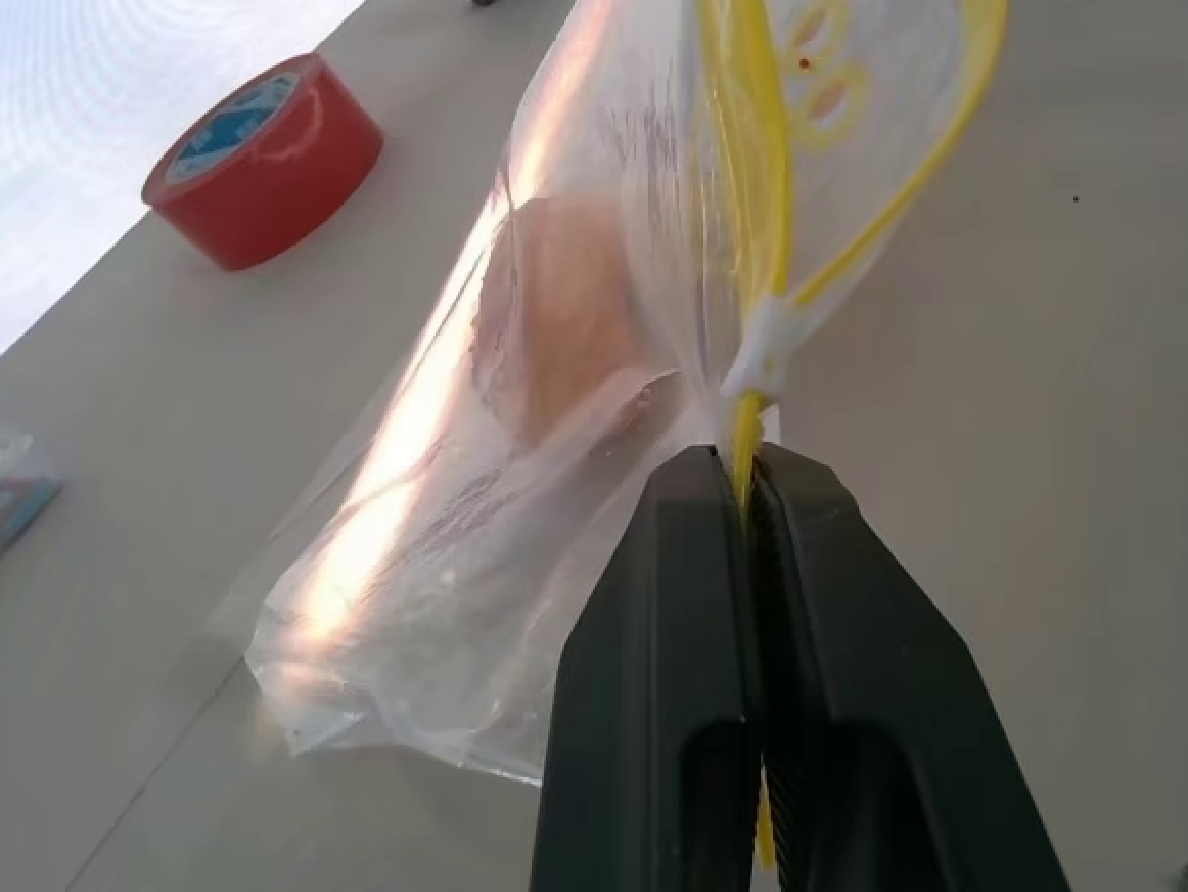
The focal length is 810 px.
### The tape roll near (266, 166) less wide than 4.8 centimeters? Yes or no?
no

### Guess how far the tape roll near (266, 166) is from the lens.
0.396 meters, roughly.

